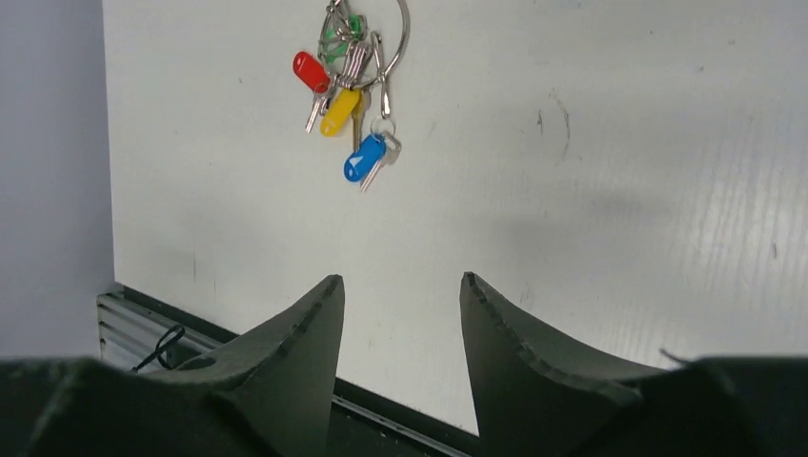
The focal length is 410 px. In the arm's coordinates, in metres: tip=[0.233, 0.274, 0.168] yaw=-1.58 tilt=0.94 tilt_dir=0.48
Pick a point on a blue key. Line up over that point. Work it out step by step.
Blue key: at (369, 154)
Where the gripper would land: (526, 241)
Gap right in the picture ≈ -0.126 m
Gap up in the picture ≈ 0.065 m
Picture right, in the arm's axes = (cos(yaw), sin(yaw)) = (cos(-1.58), sin(-1.58)) = (-0.009, -1.000)
Picture up, in the arm's axes = (-sin(yaw), cos(yaw)) = (1.000, -0.009)
Move = gap right × picture right + gap up × picture up = -0.126 × (-0.009, -1.000) + 0.065 × (1.000, -0.009) = (0.066, 0.125) m
Target = tip + move = (0.233, 0.274) + (0.066, 0.125) = (0.299, 0.399) m
Length of the move = √(0.066² + 0.125²) = 0.141 m
Lined up to begin with (within 0.02 m)? 0.141 ≥ 0.02, so no
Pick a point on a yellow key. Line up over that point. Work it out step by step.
Yellow key: at (346, 100)
Where the gripper would land: (526, 241)
Gap right in the picture ≈ -0.146 m
Gap up in the picture ≈ 0.110 m
Picture right, in the arm's axes = (cos(yaw), sin(yaw)) = (cos(-1.58), sin(-1.58)) = (-0.009, -1.000)
Picture up, in the arm's axes = (-sin(yaw), cos(yaw)) = (1.000, -0.009)
Move = gap right × picture right + gap up × picture up = -0.146 × (-0.009, -1.000) + 0.110 × (1.000, -0.009) = (0.111, 0.145) m
Target = tip + move = (0.233, 0.274) + (0.111, 0.145) = (0.344, 0.419) m
Length of the move = √(0.111² + 0.145²) = 0.183 m
Lined up to begin with (within 0.02 m)? 0.183 ≥ 0.02, so no
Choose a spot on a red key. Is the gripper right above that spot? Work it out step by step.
Red key: at (307, 67)
Where the gripper would land: (526, 241)
Gap right in the picture ≈ -0.194 m
Gap up in the picture ≈ 0.145 m
Picture right, in the arm's axes = (cos(yaw), sin(yaw)) = (cos(-1.58), sin(-1.58)) = (-0.009, -1.000)
Picture up, in the arm's axes = (-sin(yaw), cos(yaw)) = (1.000, -0.009)
Move = gap right × picture right + gap up × picture up = -0.194 × (-0.009, -1.000) + 0.145 × (1.000, -0.009) = (0.147, 0.193) m
Target = tip + move = (0.233, 0.274) + (0.147, 0.193) = (0.380, 0.467) m
Length of the move = √(0.147² + 0.193²) = 0.243 m
Lined up (within 0.02 m)? 0.243 ≥ 0.02, so no
